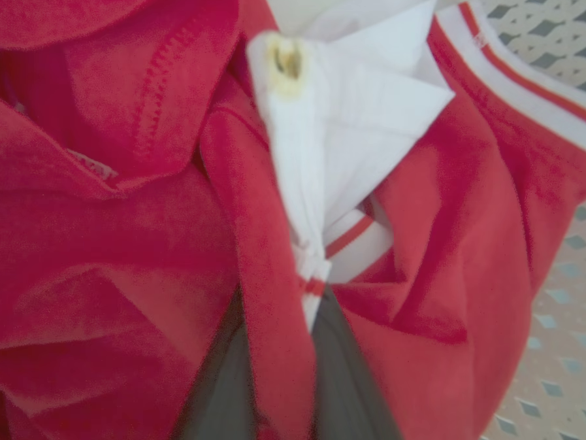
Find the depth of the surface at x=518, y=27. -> 10 cm
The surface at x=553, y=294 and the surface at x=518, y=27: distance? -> 9 cm
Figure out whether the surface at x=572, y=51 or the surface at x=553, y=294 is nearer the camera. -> The surface at x=572, y=51
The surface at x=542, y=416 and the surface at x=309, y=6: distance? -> 16 cm
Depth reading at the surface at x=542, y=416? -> 10 cm
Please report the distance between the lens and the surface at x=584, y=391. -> 10 cm
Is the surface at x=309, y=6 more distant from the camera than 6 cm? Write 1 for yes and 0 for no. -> 1
